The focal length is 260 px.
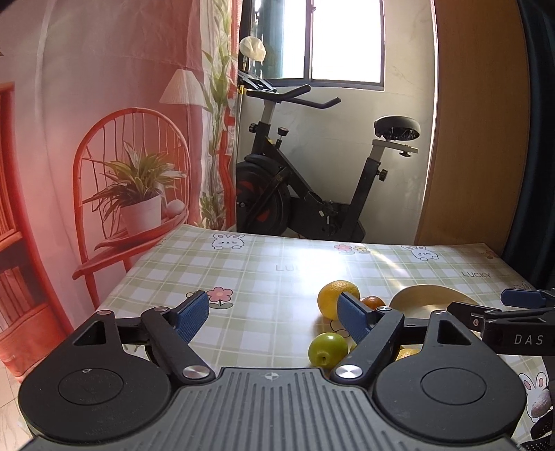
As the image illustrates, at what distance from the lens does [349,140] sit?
4.142ft

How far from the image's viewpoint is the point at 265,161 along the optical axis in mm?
1216

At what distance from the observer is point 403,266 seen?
0.469m

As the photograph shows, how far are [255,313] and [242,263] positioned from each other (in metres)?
0.136

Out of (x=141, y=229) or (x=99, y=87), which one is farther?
(x=141, y=229)

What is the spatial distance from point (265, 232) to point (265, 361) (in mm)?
1095

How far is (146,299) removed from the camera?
0.354 metres

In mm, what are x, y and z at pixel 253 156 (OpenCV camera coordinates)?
(-92, -382, 1244)

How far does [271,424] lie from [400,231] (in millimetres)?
1536

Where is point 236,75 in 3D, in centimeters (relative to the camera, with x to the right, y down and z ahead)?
(-16.2, -71.7, 101.2)

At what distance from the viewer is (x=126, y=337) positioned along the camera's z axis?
3.45 inches

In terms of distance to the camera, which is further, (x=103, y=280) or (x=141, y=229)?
(x=141, y=229)

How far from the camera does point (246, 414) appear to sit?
0.151ft

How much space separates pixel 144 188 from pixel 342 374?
0.658m

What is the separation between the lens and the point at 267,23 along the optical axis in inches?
52.29

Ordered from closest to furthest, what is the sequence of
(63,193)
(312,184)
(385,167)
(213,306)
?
(213,306)
(63,193)
(385,167)
(312,184)

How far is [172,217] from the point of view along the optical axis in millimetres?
696

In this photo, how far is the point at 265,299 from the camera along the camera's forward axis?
1.242ft

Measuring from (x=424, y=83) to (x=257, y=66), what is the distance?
3.474 ft

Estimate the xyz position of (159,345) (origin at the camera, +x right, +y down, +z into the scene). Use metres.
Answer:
(-0.036, 0.035, 0.072)

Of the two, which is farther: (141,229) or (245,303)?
(141,229)

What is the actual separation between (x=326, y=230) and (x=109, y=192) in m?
0.924

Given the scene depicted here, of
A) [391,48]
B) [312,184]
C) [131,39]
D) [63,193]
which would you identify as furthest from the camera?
[312,184]
